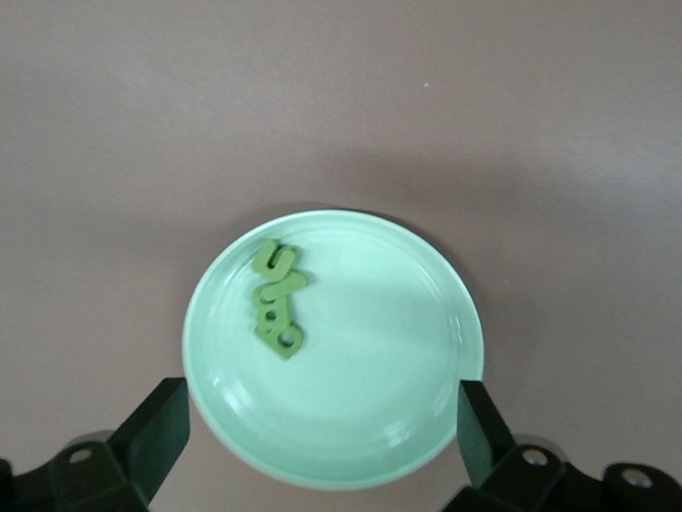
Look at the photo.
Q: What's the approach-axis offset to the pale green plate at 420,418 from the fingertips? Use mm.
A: 159
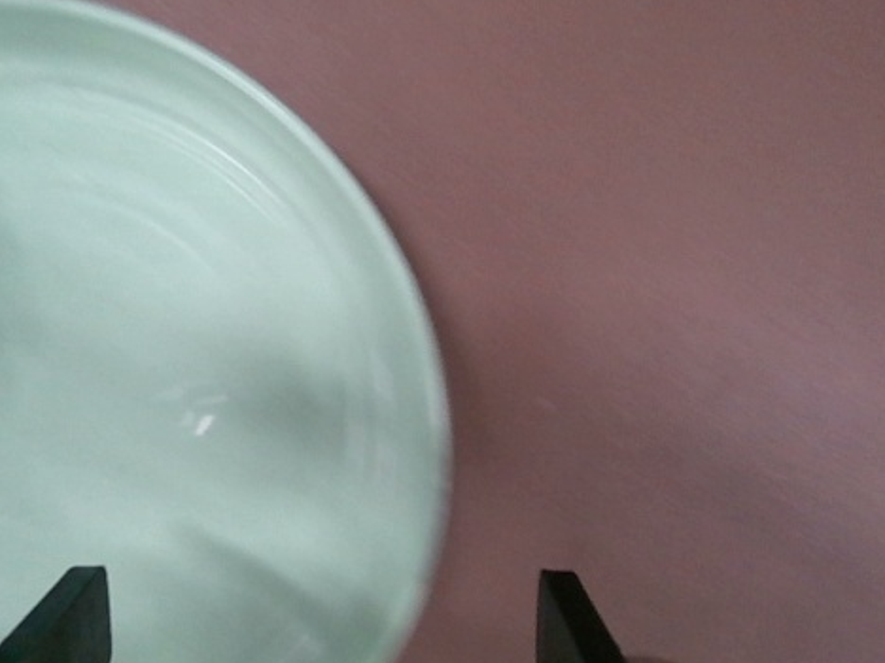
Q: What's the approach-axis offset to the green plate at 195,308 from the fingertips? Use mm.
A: 23
